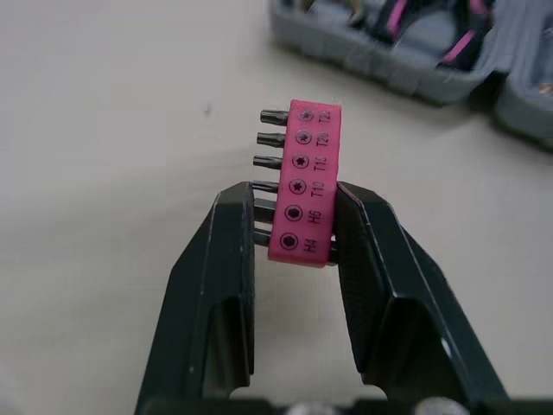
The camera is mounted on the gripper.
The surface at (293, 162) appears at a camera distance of 9.8cm.
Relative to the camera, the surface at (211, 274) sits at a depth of 6.2cm.
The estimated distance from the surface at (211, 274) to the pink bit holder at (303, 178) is 4.4cm.
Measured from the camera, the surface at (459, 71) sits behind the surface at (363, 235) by 9.4cm.
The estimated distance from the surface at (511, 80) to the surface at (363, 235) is 14.3cm.
